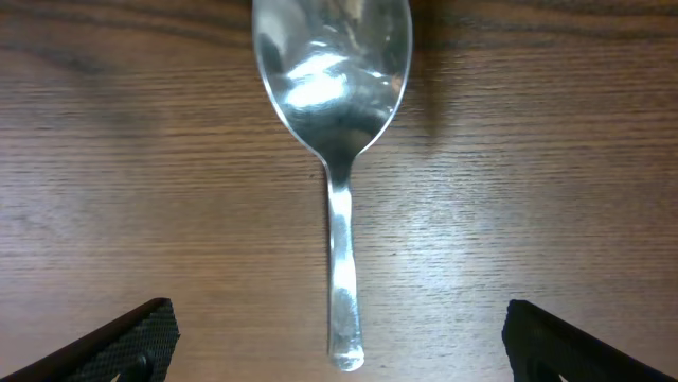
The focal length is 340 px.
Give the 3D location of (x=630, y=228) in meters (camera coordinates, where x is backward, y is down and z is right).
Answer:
(-0.135, 0.015, 0.117)

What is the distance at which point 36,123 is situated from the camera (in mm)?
115

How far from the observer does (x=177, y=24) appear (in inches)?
3.88

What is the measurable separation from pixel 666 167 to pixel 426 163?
0.281 feet

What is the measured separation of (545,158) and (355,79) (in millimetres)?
74

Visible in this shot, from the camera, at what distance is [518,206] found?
13.0 centimetres

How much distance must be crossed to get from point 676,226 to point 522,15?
4.35 inches

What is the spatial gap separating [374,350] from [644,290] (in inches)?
5.02

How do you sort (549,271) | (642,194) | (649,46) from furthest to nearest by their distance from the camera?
(549,271)
(642,194)
(649,46)

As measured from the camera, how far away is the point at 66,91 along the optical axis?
0.109 m

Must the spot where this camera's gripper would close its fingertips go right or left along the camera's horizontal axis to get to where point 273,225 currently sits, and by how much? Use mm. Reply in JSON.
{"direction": "left", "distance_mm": 24}

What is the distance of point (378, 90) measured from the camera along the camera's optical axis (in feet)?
0.327

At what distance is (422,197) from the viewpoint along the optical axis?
0.422 feet

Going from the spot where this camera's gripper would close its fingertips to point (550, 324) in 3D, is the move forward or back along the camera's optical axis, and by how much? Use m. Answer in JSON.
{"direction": "back", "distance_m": 0.019}

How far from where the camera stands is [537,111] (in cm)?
11.1

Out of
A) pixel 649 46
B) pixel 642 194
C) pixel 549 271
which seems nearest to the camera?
pixel 649 46

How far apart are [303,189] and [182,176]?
0.044 meters

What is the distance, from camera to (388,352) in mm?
180

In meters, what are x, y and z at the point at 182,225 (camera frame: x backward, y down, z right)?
(-0.137, 0.014, -0.061)

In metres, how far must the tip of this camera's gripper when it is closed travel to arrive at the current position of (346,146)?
0.052

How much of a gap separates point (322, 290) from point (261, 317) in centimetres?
3.6

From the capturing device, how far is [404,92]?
108 millimetres

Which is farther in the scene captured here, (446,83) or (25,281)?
(25,281)

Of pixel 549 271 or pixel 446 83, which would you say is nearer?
pixel 446 83

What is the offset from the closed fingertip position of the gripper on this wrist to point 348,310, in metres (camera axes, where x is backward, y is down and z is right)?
(-0.066, 0.021, 0.006)

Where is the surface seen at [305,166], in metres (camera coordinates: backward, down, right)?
(-0.122, -0.008, -0.011)

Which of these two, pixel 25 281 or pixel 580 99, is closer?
pixel 580 99
